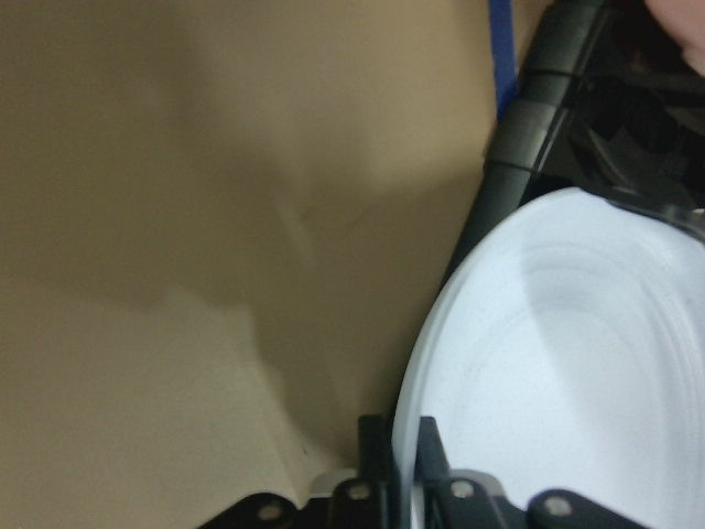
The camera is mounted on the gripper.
Q1. Depth reading at the surface at (315, 191) in inches?
A1. 6.6

Q2. What's the z-distance of the surface at (339, 389) from the camera in inches?
A2. 7.6

Q3. I want the one farther from the camera, the blue plate at (573, 375) or the surface at (636, 72).
A3. blue plate at (573, 375)

Q4. What is the direct line distance between the blue plate at (573, 375) and the surface at (326, 436) in inches?
A4. 4.0

Q5. Looking at this photo, is the surface at (317, 464) or the surface at (638, 35) farther from where the picture was taken?
A5. surface at (317, 464)

Q6. Measure the straight-line distance from the surface at (317, 464) to the surface at (394, 342). Give it in inches.
A6. 2.2

Q7. What depth would a depth sensor at the camera report for the surface at (326, 436) in inches?
A7. 7.8

Q8. The surface at (394, 342) closer than 4 inches to the lens? True or false?
A8. false

